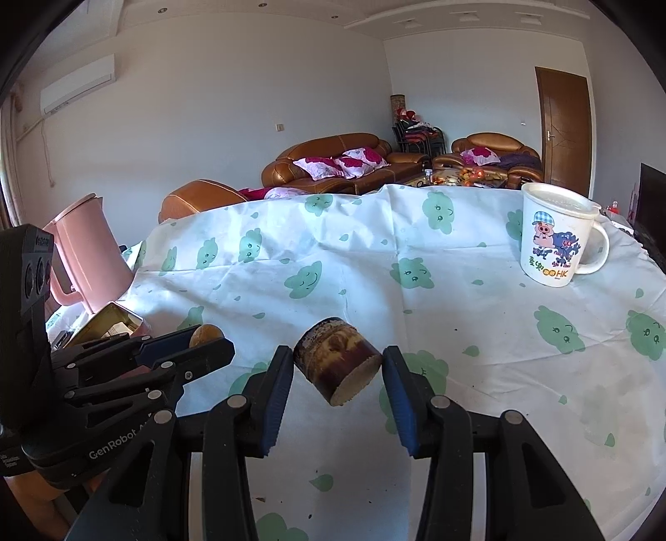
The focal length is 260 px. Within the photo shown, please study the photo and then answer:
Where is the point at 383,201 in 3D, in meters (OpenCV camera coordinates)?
(0.065, -0.118, 0.335)

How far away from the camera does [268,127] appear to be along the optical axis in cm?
239.1

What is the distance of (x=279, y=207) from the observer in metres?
0.379

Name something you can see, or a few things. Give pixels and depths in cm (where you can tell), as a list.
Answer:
- white mug (554, 237)
- white cloth (333, 266): 29.8 cm

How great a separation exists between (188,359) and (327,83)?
3.788 metres

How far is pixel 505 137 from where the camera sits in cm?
256.4

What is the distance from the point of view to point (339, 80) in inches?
108.83

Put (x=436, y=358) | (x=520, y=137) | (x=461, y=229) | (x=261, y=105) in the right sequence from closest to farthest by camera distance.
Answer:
(x=436, y=358) < (x=461, y=229) < (x=261, y=105) < (x=520, y=137)

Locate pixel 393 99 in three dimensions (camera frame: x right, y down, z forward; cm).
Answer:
(102.1, -336.8, 360.4)

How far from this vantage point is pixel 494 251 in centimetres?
28.3

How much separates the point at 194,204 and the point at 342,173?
1645mm

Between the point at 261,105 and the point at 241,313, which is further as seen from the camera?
the point at 261,105

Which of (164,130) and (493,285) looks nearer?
(493,285)

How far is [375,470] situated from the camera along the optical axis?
4.56 inches

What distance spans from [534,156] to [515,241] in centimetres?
349.9

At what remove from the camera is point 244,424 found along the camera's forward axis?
7.0 cm

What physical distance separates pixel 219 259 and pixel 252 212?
9.4cm

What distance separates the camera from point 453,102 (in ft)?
9.789
